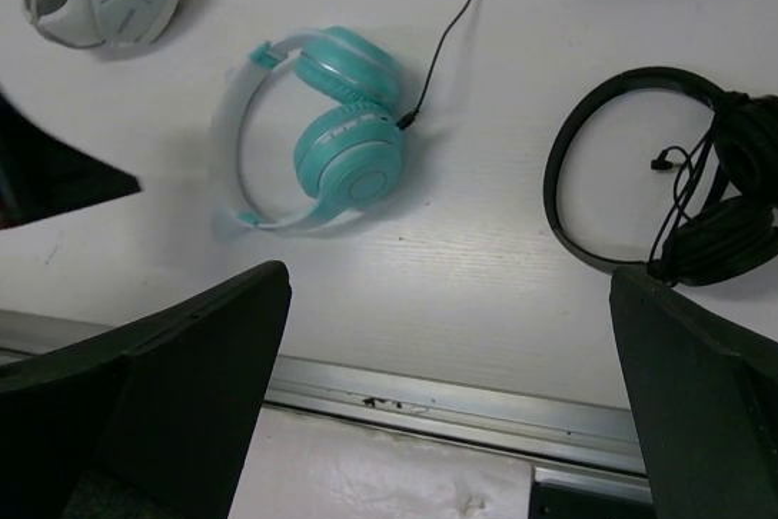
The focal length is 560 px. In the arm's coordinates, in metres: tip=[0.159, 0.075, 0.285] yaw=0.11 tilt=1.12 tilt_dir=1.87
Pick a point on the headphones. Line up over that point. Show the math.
Headphones: at (768, 156)
Where the gripper would land: (598, 308)
Gap right in the picture ~ 0.110 m
Gap up in the picture ~ 0.085 m
Picture right, in the arm's axes = (cos(yaw), sin(yaw)) = (cos(0.11), sin(0.11)) = (0.994, 0.110)
Picture up, in the arm's axes = (-sin(yaw), cos(yaw)) = (-0.110, 0.994)
Move = gap right * picture right + gap up * picture up = 0.110 * (0.994, 0.110) + 0.085 * (-0.110, 0.994) = (0.100, 0.097) m
Target = tip + move = (0.159, 0.075) + (0.100, 0.097) = (0.259, 0.172) m
Distance to move = sqrt(0.100**2 + 0.097**2) = 0.139 m
Lined up before moving (within 0.02 m)? 0.139 >= 0.02, so no
